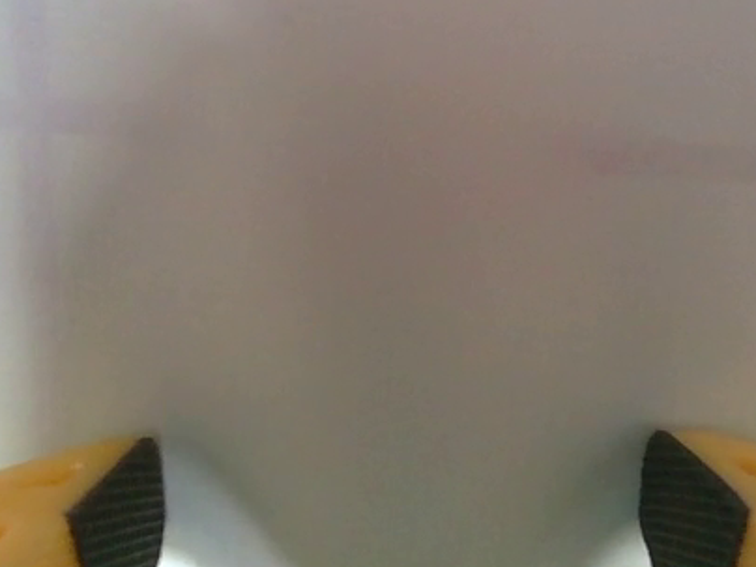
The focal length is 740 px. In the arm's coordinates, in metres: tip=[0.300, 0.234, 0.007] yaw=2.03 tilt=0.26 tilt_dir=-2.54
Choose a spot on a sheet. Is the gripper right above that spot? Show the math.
Sheet: at (388, 174)
Spot straight below the gripper: (403, 471)
Gap right in the image ≈ -0.001 m
Gap up in the image ≈ 0.038 m
Image right, in the arm's axes = (cos(yaw), sin(yaw)) = (cos(2.03), sin(2.03)) = (-0.443, 0.896)
Image up, in the arm's axes = (-sin(yaw), cos(yaw)) = (-0.896, -0.443)
Move = gap right × image right + gap up × image up = -0.001 × (-0.443, 0.896) + 0.038 × (-0.896, -0.443) = (-0.034, -0.018) m
Goal = tip + move = (0.300, 0.234) + (-0.034, -0.018) = (0.266, 0.216) m
Distance to move = √((-0.034)² + (-0.018)²) = 0.038 m
Lined up (within 0.02 m)? 0.038 ≥ 0.02, so no
